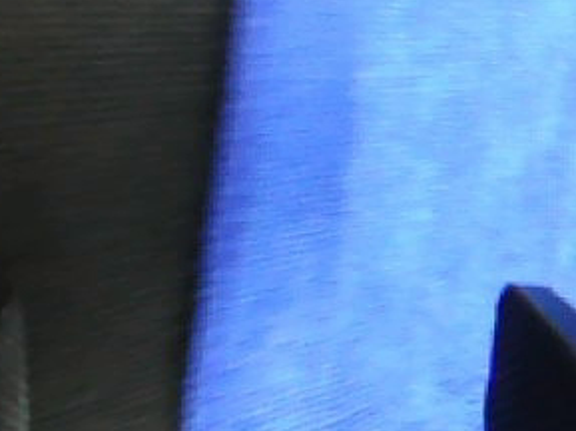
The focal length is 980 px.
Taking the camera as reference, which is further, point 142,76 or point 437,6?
point 437,6

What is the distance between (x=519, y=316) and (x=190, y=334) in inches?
2.05

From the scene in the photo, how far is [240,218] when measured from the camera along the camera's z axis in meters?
0.146

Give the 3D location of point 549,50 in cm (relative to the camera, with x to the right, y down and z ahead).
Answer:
(5.1, -3.2, 19.1)

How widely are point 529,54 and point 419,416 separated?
0.231 feet

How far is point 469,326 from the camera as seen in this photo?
0.634 ft

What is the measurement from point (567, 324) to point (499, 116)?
83 mm

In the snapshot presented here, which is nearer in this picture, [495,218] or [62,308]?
[62,308]

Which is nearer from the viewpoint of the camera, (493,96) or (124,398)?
(124,398)

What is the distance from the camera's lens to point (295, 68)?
146 mm

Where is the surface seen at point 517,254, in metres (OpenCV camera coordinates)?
(0.045, 0.007, 0.199)

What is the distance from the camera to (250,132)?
0.144 meters

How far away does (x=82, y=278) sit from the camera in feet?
0.425

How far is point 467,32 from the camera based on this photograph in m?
0.173

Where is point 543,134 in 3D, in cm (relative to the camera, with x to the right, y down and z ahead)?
(5.0, -1.6, 19.6)

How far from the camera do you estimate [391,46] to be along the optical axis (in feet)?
0.525

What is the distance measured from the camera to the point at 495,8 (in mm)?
177

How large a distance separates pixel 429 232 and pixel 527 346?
69 millimetres

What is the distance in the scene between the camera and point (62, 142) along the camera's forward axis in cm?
12.2

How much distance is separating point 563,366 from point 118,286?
0.197ft

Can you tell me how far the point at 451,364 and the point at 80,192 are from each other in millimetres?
92
